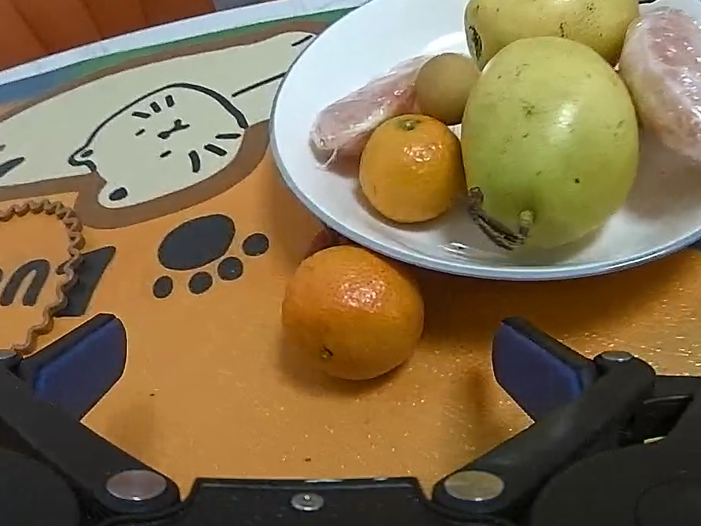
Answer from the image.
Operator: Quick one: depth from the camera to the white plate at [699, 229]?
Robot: 13.3cm
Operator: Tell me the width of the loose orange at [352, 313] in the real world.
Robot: 4.3cm
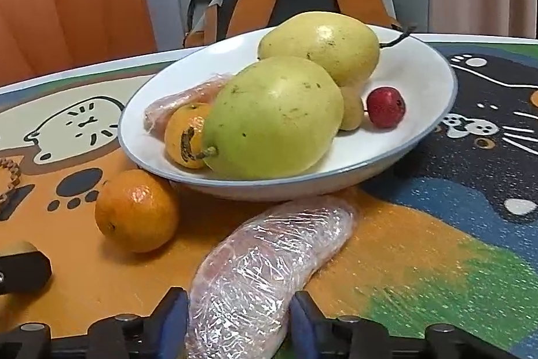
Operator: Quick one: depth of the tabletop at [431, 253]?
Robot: 18.0cm
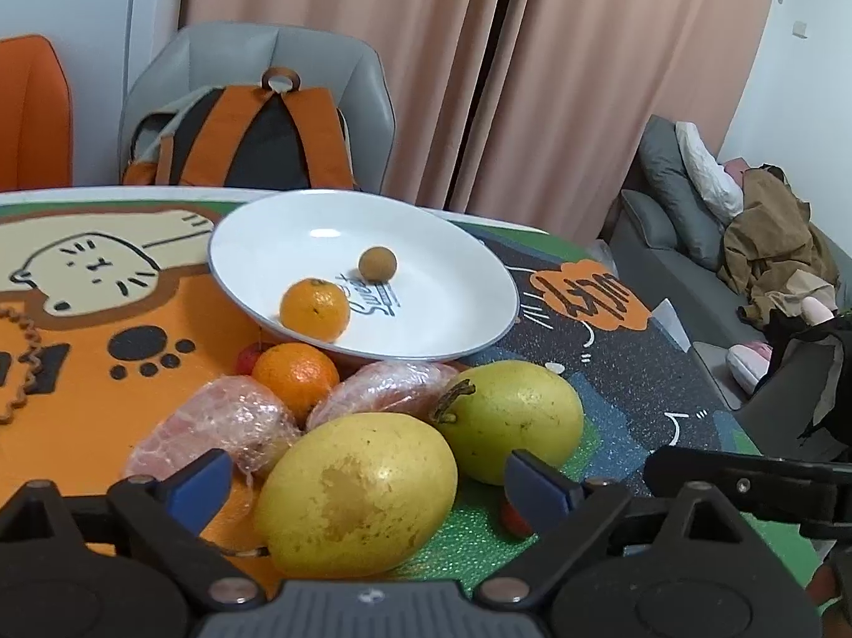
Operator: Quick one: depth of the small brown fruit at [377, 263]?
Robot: 32.4cm
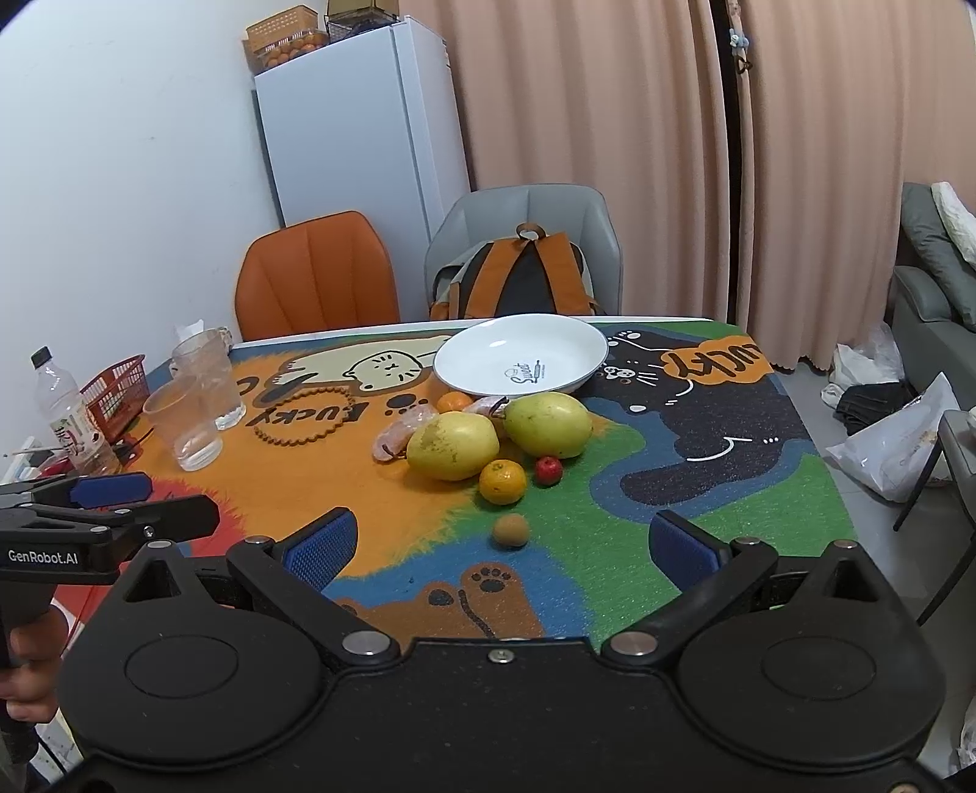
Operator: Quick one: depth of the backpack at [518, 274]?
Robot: 93.0cm
